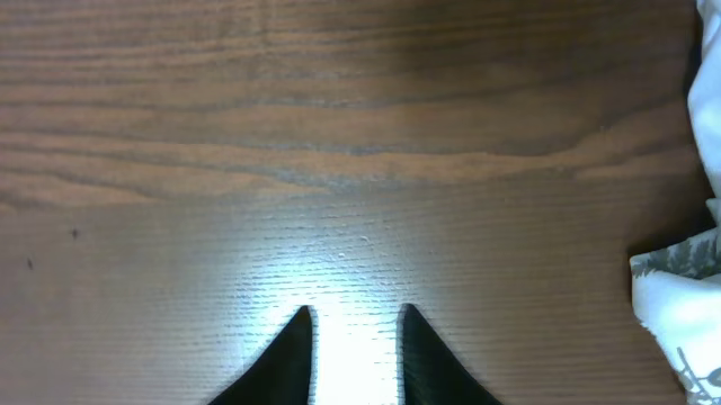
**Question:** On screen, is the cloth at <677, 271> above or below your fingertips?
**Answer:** above

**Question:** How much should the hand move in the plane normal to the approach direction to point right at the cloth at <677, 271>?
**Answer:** right 16.9 cm, down 4.3 cm

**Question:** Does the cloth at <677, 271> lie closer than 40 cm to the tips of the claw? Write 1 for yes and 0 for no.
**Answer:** 1

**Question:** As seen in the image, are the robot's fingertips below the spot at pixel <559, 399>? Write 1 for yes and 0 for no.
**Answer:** 0

